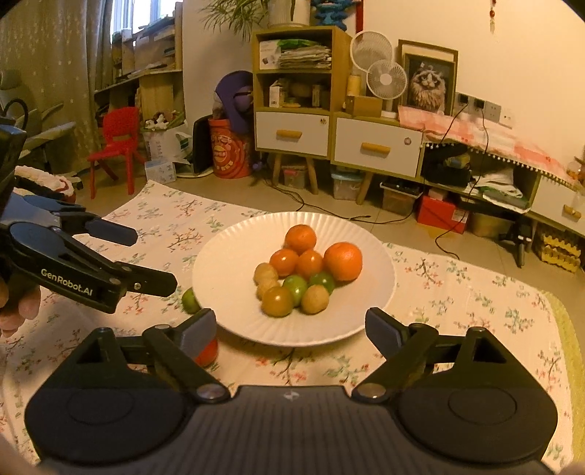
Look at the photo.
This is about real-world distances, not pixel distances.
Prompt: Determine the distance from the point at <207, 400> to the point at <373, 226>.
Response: It's about 1084 mm.

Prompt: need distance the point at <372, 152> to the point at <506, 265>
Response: Around 736 mm.

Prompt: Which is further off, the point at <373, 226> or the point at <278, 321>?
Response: That would be the point at <373, 226>.

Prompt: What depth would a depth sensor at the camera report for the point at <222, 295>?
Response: The depth is 258 mm.

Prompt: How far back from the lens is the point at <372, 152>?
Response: Looks like 1037 mm.

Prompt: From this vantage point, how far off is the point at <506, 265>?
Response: It's 846 mm away.

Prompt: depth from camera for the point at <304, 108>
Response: 1105 mm, roughly.

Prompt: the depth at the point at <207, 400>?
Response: 53 mm.

